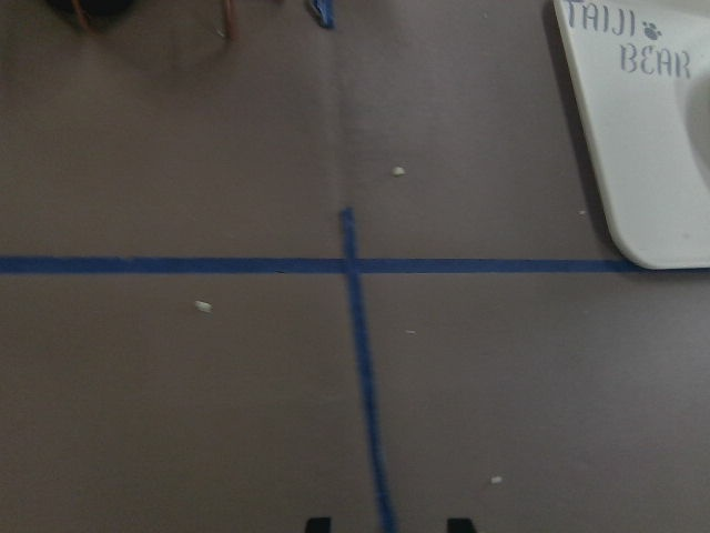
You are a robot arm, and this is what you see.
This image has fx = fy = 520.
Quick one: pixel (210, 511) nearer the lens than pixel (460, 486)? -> yes
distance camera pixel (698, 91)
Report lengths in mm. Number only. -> 469
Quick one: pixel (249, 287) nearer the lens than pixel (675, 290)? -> yes
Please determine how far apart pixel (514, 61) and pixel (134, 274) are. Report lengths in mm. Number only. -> 323
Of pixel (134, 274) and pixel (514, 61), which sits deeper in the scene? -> pixel (514, 61)
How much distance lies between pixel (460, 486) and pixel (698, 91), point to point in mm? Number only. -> 417
